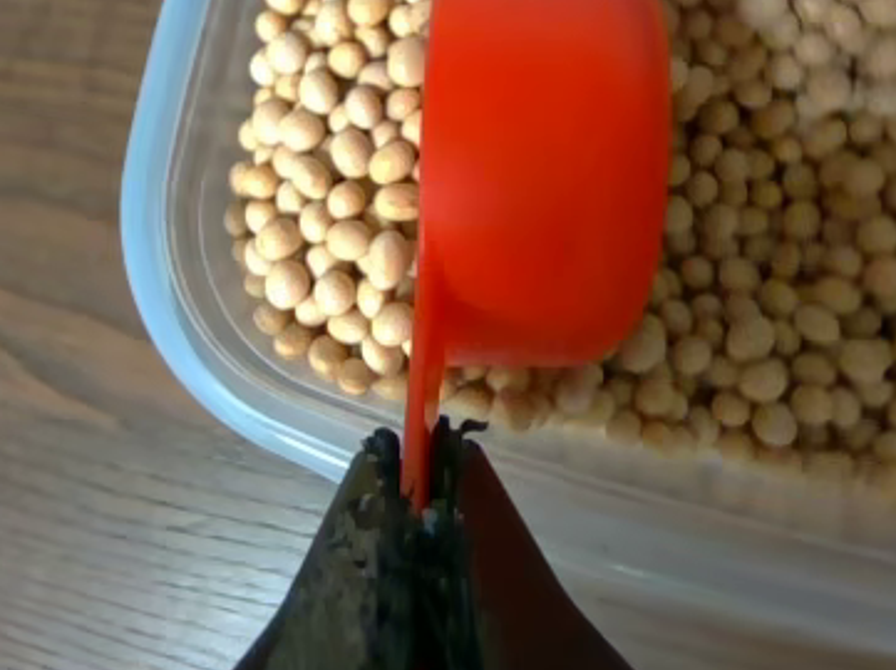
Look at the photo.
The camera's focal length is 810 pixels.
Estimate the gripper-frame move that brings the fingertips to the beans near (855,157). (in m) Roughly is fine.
right 0.07 metres, up 0.03 metres and forward 0.05 metres
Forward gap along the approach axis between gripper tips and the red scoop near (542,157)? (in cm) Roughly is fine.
2 centimetres
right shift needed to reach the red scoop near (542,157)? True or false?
true
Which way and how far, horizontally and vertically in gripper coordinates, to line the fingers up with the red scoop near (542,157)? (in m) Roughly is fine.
right 0.02 metres and up 0.04 metres
